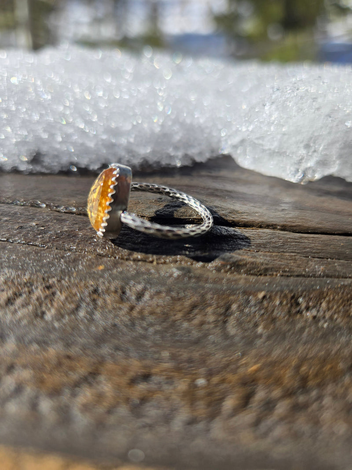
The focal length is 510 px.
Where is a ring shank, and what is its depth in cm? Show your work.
Pixel: (167, 229)
Endpoints: (122, 212), (211, 222)
Span in pixels = sqrt((211 - 122)^2 + (222 - 212)^2) = 90 px
Physical span: about 1.8 cm
Depth = focal length * physical span / span in pixels = 510 * 1.8 / 90 = 10.2 cm
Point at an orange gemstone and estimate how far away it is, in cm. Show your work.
Pixel: (100, 197)
Endpoints: (93, 227), (107, 168)
Span in pixels = sqrt((107 - 93)^2 + (227 - 168)^2) = 61 px
Physical span: about 1.3 cm
Depth = focal length * physical span / span in pixels = 510 * 1.3 / 61 = 10.9 cm
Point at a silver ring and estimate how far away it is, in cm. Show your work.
Pixel: (117, 204)
Endpoints: (89, 195), (212, 225)
Span in pixels = sqrt((212 - 89)^2 + (225 - 195)^2) = 127 px
Physical span: about 2.6 cm
Depth = focal length * physical span / span in pixels = 510 * 2.6 / 127 = 10.4 cm
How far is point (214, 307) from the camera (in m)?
0.086
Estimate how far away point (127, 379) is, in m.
0.076
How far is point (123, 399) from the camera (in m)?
0.073
